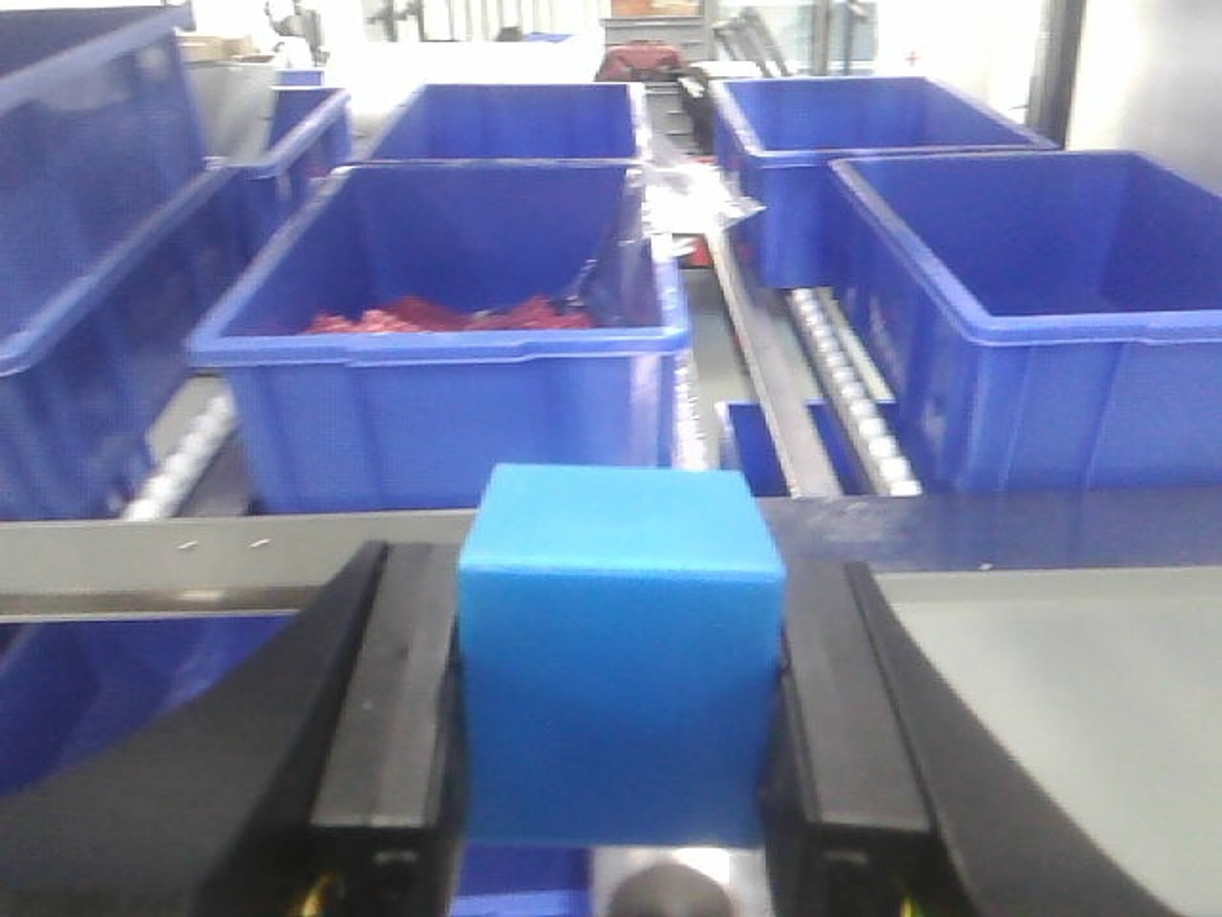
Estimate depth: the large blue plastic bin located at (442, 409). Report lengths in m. about 0.684 metres
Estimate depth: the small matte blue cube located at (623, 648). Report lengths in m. about 0.099 metres
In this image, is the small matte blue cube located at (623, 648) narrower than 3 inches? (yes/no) yes
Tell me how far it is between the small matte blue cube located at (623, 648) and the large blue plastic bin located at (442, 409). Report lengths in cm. about 59.6 centimetres
